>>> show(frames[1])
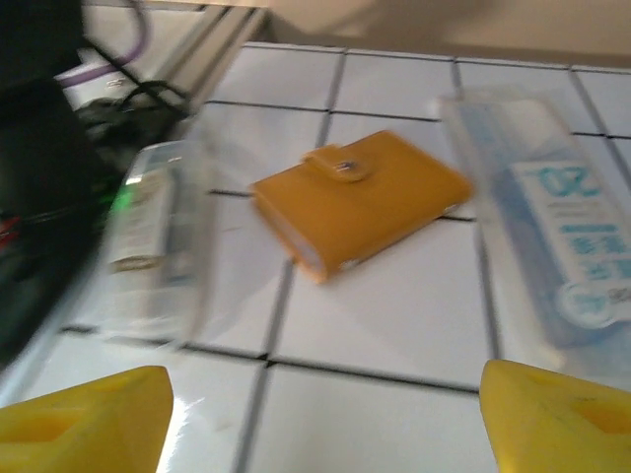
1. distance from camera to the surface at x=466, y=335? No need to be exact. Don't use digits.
Eighteen centimetres
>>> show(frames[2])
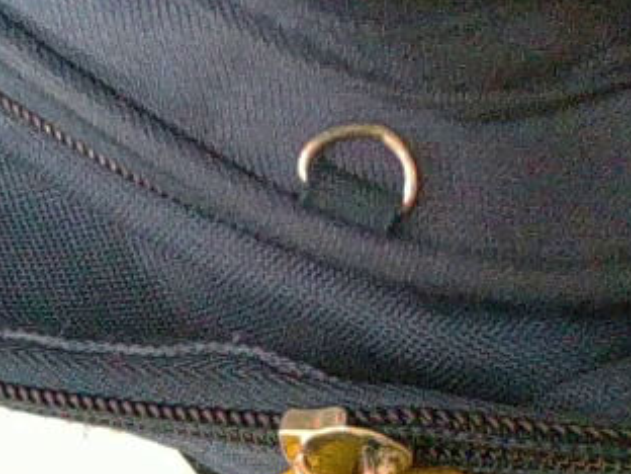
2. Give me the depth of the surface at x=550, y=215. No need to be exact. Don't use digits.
Nine centimetres
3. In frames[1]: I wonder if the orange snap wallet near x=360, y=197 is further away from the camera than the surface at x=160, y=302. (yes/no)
Yes
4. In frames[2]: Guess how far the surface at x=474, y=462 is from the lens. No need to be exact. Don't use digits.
Eight centimetres
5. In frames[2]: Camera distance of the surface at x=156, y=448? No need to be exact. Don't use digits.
Sixteen centimetres
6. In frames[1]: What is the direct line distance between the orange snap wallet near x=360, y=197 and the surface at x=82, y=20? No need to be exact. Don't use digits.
Fifteen centimetres
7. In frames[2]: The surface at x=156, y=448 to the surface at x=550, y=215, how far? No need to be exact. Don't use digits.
Ten centimetres
